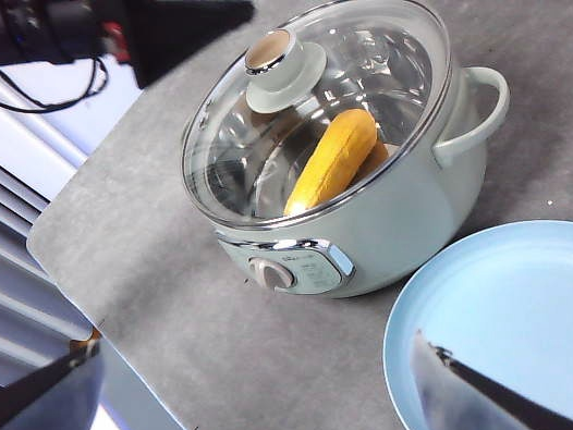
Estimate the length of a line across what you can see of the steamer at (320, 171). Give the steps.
True size ≈ 23.2 cm
Edges: (235, 261), (449, 37)
Size in pixels = √((449 − 235)² + (261 − 37)²) = 310 px
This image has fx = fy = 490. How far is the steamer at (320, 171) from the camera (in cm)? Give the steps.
Depth = focal length × true size ÷ size in pixels = 490 × 23.2 ÷ 310 = 36.7 cm
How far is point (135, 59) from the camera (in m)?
0.346
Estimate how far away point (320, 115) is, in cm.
49.4
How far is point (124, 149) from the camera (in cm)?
80.5
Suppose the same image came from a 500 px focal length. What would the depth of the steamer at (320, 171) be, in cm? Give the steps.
Depth = focal length × true size ÷ size in pixels = 500 × 23.2 ÷ 310 = 37.4 cm
